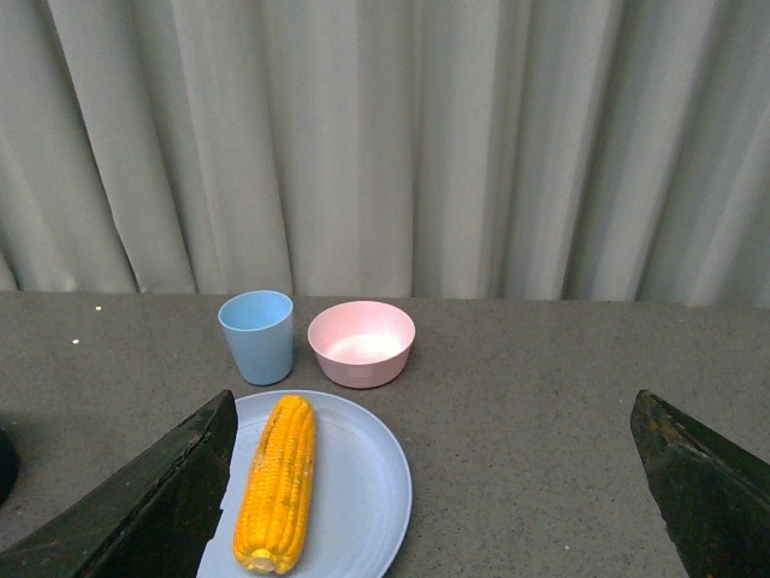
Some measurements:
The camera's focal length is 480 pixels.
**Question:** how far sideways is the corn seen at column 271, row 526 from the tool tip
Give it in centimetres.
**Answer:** Left by 8.6 centimetres.

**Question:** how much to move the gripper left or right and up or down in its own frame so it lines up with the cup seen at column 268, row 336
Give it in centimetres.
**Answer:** Left by 12.7 centimetres, then down by 21.0 centimetres.

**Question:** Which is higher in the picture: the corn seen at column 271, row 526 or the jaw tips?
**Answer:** The jaw tips.

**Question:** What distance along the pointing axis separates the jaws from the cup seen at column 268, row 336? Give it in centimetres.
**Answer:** 32.3 centimetres.

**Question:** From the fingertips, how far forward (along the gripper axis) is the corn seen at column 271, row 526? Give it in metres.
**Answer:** 0.125 metres.

